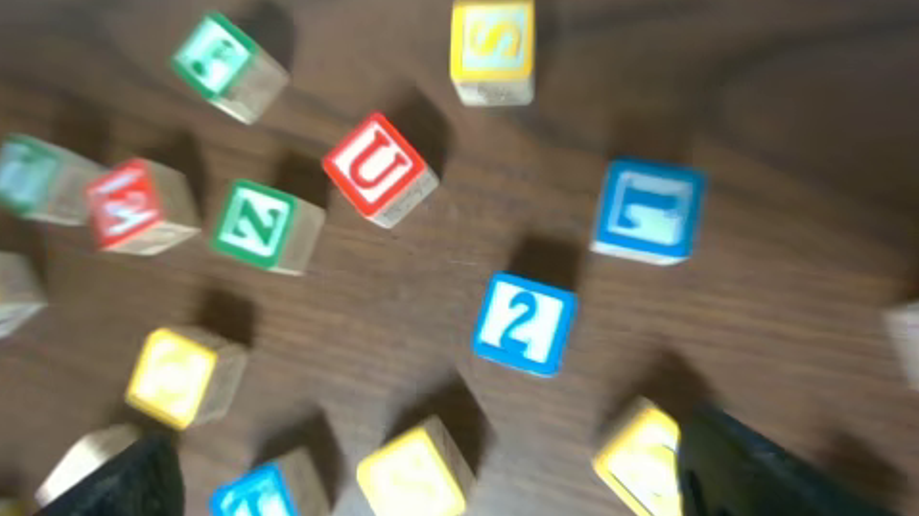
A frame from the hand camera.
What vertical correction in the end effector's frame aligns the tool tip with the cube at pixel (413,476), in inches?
3.7 inches down
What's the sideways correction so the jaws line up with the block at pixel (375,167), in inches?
0.6 inches left
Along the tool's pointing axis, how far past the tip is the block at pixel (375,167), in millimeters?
153 millimeters
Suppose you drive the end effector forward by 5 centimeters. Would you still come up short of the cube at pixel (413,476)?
yes
